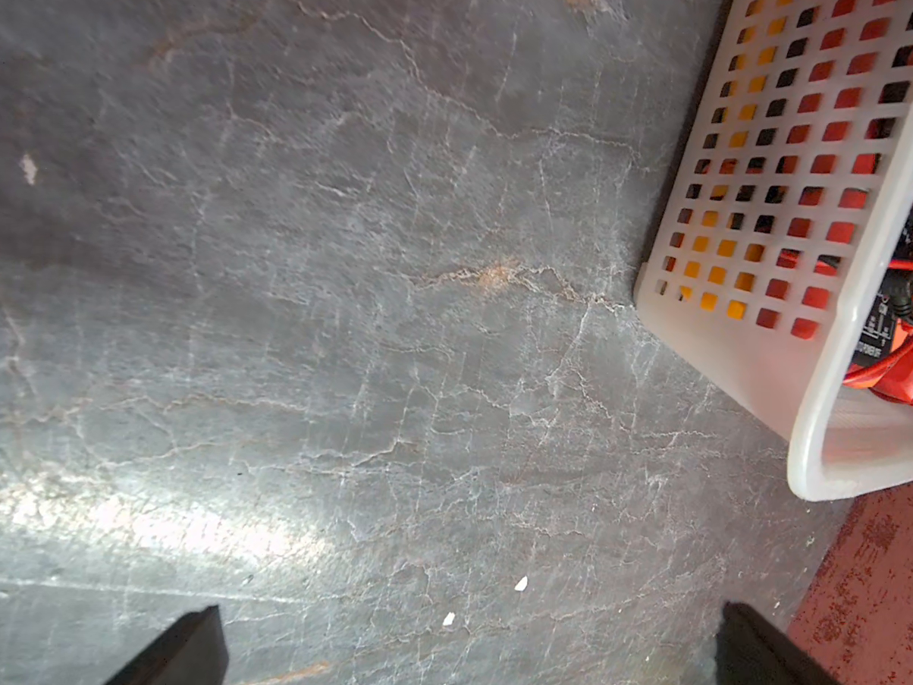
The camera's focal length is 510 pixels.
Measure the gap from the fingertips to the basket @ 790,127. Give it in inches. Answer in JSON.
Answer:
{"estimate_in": 7.8}
